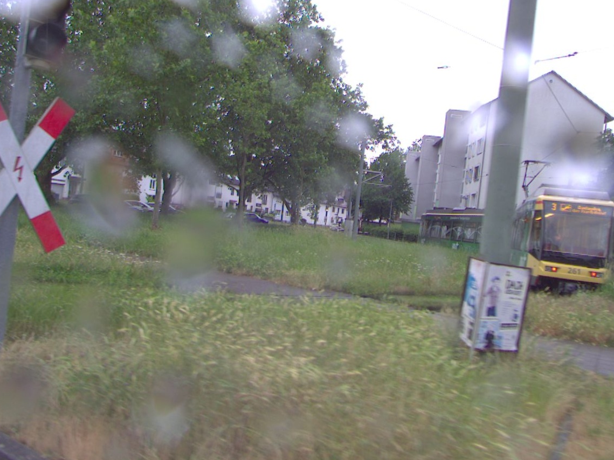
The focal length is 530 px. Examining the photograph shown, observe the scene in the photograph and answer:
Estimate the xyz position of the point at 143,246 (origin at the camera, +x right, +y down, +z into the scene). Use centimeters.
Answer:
(-439, 43, 1421)

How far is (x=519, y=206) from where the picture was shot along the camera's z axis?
5.47 metres

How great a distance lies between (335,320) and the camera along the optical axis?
6.38 m

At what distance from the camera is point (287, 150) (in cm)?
3885

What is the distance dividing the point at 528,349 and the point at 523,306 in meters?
0.70

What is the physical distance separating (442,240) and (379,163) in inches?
1494

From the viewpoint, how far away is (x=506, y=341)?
5585 mm

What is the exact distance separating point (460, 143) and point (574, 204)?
45790 mm

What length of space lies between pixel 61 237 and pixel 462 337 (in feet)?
13.4

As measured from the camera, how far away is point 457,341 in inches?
221

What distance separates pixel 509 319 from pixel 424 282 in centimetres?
928

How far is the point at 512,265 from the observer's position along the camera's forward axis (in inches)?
221

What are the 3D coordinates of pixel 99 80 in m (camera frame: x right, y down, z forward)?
(-7.70, -5.34, 19.72)

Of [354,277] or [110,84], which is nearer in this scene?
[354,277]

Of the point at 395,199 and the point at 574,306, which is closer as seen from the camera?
the point at 574,306

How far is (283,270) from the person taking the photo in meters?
12.2

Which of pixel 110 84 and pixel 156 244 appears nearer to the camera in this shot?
pixel 156 244

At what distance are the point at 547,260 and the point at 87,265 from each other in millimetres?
12451

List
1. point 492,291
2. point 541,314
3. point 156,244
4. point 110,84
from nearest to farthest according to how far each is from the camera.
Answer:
point 492,291 < point 541,314 < point 156,244 < point 110,84

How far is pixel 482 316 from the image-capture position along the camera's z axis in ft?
17.6

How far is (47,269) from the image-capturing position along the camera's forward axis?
8.64m

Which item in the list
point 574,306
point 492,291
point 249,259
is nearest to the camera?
point 492,291

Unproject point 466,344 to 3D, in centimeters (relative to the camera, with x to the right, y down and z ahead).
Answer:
(174, 121, 582)
